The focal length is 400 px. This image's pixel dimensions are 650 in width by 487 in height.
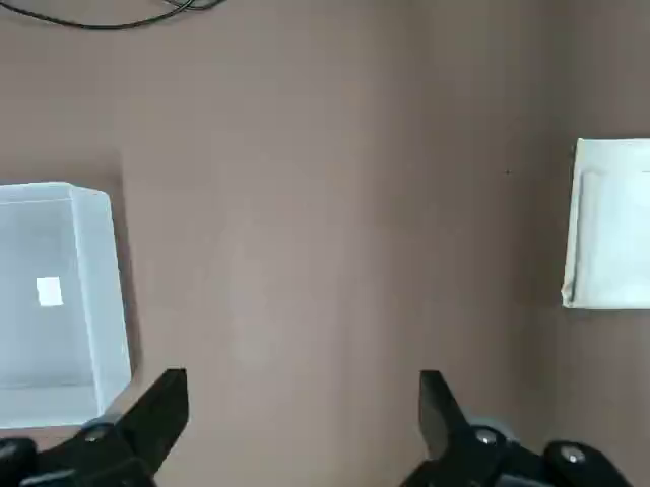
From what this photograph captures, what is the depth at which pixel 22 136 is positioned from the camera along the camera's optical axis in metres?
0.59

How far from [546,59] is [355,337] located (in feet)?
1.64

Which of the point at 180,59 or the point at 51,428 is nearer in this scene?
the point at 180,59

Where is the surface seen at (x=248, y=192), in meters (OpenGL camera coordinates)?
(-0.118, 0.086, -0.592)

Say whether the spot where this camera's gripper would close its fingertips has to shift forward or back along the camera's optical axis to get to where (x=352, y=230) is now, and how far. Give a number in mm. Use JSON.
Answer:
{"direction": "forward", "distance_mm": 440}

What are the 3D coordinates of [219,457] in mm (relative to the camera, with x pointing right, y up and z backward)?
(-173, -337, -633)

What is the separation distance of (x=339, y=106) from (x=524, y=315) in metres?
0.42

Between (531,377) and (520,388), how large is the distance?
2.4 cm

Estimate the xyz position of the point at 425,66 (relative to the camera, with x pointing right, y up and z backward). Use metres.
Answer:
(0.143, 0.267, -0.572)

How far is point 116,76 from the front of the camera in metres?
0.58

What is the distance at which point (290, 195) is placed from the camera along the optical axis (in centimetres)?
59.2

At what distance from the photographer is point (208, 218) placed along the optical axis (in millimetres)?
597

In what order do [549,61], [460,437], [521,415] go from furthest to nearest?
[521,415]
[549,61]
[460,437]

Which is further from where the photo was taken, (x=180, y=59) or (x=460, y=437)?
(x=180, y=59)

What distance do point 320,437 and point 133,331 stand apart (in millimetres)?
341

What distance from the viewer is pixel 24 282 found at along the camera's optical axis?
0.61m

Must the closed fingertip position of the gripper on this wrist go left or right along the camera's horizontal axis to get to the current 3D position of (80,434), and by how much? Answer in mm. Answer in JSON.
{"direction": "left", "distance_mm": 52}

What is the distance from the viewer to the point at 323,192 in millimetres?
591

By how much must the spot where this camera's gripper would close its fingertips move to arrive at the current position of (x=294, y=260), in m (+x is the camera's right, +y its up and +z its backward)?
(-0.042, 0.034, -0.445)

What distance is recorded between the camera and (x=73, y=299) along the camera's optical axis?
614 millimetres

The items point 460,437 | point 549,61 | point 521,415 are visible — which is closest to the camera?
point 460,437

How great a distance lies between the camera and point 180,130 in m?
0.58

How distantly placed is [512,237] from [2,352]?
2.684 ft

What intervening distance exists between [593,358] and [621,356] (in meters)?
0.04

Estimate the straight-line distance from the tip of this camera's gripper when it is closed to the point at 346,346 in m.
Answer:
0.47

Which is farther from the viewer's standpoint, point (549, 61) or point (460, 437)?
point (549, 61)

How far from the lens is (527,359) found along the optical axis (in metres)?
0.61
